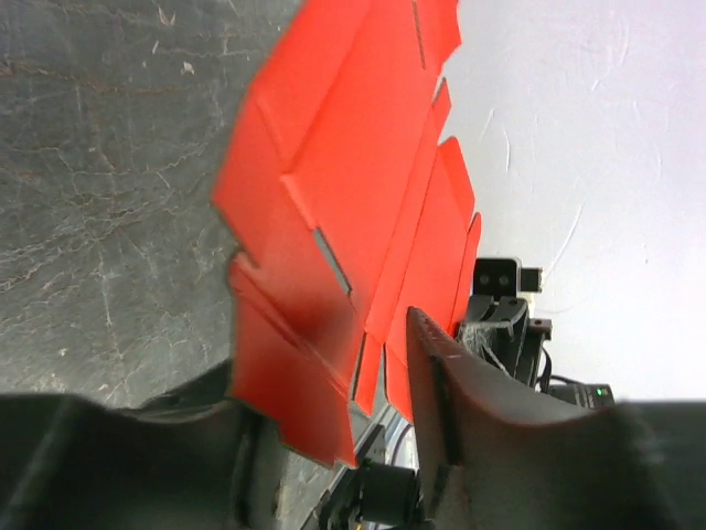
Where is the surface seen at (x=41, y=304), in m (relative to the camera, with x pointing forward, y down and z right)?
(0.160, 0.014, -0.119)

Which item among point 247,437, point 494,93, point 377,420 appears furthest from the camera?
point 494,93

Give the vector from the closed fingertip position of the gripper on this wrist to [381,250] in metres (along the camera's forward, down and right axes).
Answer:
(0.018, -0.026, 0.011)

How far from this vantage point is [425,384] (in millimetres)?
87

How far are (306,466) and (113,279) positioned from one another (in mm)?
265

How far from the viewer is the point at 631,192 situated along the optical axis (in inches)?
25.08

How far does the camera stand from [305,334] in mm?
115

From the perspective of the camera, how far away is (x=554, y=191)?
670mm

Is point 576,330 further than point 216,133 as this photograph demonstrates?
Yes

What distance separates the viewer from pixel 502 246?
70.5 centimetres

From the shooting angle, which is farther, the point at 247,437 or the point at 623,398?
the point at 623,398

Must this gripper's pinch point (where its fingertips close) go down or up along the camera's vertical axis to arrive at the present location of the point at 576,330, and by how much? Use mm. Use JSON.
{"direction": "down", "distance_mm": 84}

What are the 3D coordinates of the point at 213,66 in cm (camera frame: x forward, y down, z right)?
(25.1, -11.6, -8.5)

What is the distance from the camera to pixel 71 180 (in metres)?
0.170

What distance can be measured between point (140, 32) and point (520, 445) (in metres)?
0.234

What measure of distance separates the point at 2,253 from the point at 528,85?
2.294 feet

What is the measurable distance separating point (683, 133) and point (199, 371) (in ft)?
2.314

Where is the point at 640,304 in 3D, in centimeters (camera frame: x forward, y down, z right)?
(65.1, 5.8, 42.6)

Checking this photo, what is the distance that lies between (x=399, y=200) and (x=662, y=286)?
63.3 centimetres

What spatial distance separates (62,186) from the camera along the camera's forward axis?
0.548ft

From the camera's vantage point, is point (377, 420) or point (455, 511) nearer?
point (455, 511)

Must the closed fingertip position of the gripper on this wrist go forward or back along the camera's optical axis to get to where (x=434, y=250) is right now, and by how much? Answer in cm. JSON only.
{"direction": "forward", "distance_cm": 7.8}

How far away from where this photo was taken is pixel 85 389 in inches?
7.01

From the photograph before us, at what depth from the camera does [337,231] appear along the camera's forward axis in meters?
0.134

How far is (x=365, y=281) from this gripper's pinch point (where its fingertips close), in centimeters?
1.6

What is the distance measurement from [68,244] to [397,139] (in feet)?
0.451

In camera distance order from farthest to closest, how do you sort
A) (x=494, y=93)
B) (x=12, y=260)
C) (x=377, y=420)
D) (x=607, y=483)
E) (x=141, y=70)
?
(x=494, y=93) > (x=377, y=420) > (x=141, y=70) > (x=12, y=260) > (x=607, y=483)
